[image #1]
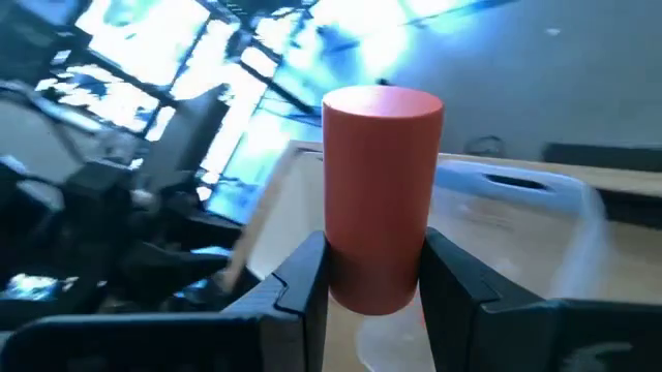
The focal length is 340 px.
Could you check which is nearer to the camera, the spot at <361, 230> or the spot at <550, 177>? The spot at <361, 230>
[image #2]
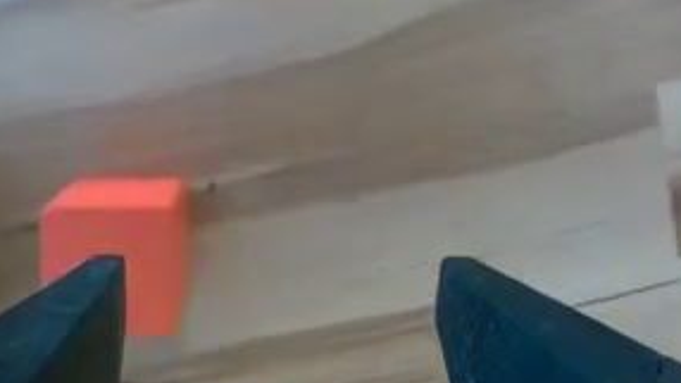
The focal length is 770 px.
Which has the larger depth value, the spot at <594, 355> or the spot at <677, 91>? The spot at <677, 91>
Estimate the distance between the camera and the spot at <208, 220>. 19.3 cm
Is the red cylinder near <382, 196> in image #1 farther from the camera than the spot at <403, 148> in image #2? No
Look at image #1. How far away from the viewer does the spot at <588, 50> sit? 131.9 cm
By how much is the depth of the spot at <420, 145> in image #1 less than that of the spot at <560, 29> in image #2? 11.7 cm
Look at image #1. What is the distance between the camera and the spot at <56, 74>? 277.3 cm
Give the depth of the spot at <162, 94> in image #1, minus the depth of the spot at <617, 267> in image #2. 293.4 cm
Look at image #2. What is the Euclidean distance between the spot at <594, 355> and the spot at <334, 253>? 12.0 cm
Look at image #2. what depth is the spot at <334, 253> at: 19.8 cm
